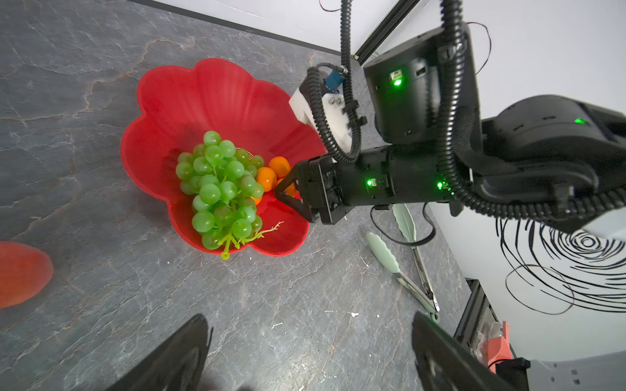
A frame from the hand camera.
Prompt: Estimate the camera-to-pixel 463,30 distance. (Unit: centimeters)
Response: Pixel 463,30 has a depth from the camera of 12.2 centimetres.

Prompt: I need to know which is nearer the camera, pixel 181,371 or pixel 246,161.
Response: From the camera's viewpoint, the closer of pixel 181,371 and pixel 246,161 is pixel 181,371.

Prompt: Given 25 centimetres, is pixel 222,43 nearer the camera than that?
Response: No

